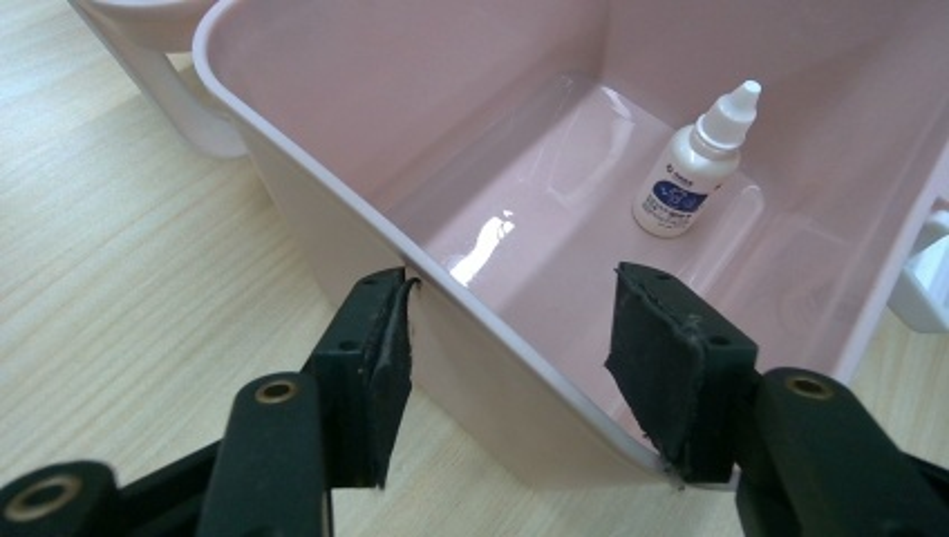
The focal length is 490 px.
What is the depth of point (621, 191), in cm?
25.9
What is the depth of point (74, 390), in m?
0.196
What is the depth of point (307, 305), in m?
0.219
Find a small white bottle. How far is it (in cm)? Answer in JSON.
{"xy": [697, 164], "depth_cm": 20.9}
